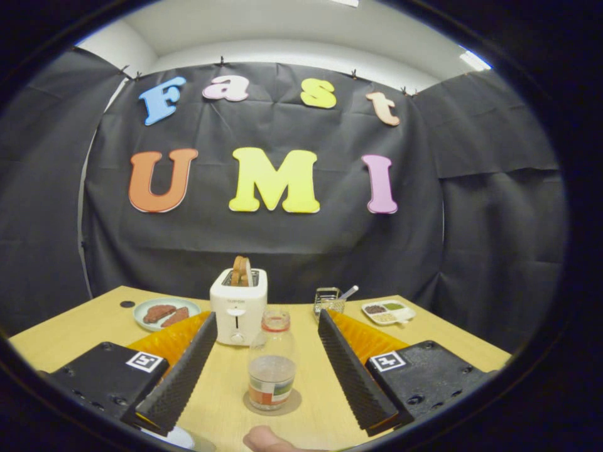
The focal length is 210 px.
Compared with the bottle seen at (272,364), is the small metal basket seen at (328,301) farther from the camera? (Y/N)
Y.
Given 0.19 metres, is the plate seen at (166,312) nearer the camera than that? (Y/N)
N.
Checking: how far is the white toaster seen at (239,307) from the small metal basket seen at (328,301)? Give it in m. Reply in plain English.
A straight line from the white toaster seen at (239,307) to the small metal basket seen at (328,301) would be 0.253 metres long.
